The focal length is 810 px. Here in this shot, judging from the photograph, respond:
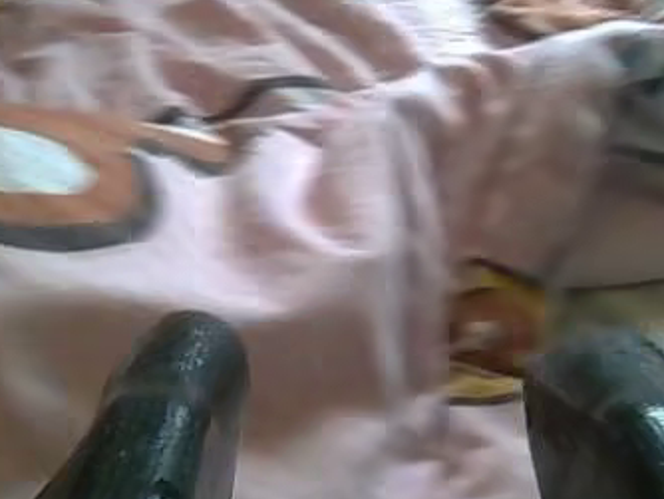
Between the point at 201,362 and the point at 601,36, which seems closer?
the point at 201,362

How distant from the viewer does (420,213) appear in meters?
0.31

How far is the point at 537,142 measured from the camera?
334 mm

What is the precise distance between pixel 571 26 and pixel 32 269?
0.46 meters

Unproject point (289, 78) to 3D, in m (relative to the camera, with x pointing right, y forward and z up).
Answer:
(-0.025, 0.464, 0.095)

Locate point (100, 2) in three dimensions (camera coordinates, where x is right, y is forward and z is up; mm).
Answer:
(-139, 493, 146)

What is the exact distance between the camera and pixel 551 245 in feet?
1.09

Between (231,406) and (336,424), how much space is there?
149 millimetres

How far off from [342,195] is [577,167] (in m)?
0.11

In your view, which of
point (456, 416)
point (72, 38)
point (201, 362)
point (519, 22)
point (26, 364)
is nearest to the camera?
point (201, 362)

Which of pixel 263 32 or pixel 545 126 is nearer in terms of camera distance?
pixel 545 126

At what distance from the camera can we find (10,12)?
18.73 inches

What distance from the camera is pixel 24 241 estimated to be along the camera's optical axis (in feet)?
0.72

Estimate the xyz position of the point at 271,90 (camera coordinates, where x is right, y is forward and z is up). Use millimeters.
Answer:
(-34, 454, 87)

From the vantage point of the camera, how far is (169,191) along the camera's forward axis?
0.27 m

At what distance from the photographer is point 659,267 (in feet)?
1.31

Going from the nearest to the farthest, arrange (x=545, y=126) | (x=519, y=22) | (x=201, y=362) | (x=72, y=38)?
(x=201, y=362)
(x=545, y=126)
(x=72, y=38)
(x=519, y=22)

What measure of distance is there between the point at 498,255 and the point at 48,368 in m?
0.19

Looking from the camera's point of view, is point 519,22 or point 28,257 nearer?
point 28,257

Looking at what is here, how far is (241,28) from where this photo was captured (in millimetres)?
511

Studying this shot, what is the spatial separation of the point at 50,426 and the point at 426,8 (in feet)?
1.56

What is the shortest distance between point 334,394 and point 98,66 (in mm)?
288

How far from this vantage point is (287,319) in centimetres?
23.2
